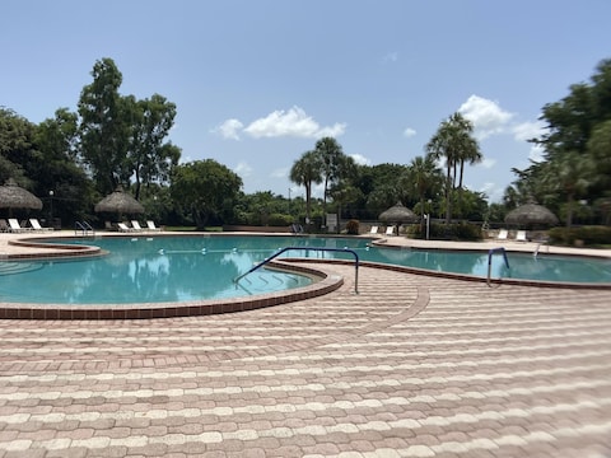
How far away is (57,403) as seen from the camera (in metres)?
2.80

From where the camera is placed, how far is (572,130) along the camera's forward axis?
1.69 metres

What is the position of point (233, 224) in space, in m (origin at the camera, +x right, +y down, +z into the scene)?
(-5.87, -0.36, 35.07)

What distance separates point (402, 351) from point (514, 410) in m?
1.41

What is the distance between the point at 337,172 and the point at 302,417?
103 feet

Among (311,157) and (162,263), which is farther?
(311,157)

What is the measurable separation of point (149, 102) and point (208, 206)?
8.90 metres

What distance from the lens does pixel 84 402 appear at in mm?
2844

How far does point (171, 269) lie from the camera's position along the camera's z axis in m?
12.8

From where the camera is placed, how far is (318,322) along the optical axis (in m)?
5.50

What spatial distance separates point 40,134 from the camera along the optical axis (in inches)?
1098

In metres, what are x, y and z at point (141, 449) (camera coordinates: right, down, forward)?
(-0.90, 1.21, 2.33)

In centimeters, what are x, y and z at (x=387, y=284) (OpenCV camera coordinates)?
(159, 109, 881)

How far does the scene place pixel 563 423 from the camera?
113 inches

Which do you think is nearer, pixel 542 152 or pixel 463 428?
pixel 542 152

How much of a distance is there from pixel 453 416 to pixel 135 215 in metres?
30.6

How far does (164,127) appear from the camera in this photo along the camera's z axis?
1289 inches

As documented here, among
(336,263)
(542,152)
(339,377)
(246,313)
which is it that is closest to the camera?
(542,152)

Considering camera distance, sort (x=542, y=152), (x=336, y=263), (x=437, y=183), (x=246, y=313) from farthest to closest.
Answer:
1. (x=437, y=183)
2. (x=336, y=263)
3. (x=246, y=313)
4. (x=542, y=152)

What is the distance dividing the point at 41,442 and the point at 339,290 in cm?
596

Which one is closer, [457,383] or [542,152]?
[542,152]

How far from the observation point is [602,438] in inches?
85.8

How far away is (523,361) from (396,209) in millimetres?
27101
